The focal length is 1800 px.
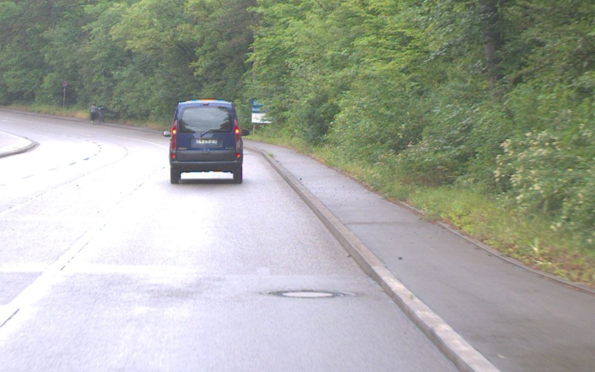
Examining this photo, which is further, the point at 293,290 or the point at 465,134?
the point at 465,134

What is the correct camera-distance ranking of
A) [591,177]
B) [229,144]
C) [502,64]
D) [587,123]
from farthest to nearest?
[229,144] → [502,64] → [587,123] → [591,177]

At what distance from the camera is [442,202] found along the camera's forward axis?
2713 centimetres

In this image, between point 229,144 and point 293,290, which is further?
point 229,144

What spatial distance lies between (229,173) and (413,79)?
28.4ft

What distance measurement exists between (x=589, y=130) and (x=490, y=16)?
1043 centimetres

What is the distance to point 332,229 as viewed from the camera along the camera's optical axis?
2480cm

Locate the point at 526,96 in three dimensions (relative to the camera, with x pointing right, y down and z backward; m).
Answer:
(3.62, -1.39, -28.47)

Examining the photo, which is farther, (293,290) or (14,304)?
(293,290)

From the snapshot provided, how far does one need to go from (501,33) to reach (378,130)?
14532mm

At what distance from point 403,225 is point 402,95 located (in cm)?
1927

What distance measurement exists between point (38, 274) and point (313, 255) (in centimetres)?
406

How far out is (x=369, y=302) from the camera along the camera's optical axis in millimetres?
15557

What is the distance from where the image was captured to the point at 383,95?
51776 mm

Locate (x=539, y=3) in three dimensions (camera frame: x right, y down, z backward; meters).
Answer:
(4.07, -3.04, -30.38)

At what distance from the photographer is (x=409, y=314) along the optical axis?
14.6m

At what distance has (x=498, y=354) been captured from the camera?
1156 centimetres

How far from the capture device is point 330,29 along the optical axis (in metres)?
68.4

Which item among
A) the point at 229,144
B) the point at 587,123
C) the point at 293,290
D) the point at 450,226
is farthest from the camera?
the point at 229,144

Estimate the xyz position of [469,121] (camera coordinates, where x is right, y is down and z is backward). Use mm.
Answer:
(3188, -1179, -33371)

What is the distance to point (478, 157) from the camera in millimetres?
32207

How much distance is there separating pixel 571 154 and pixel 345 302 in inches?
267

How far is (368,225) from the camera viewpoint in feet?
80.5
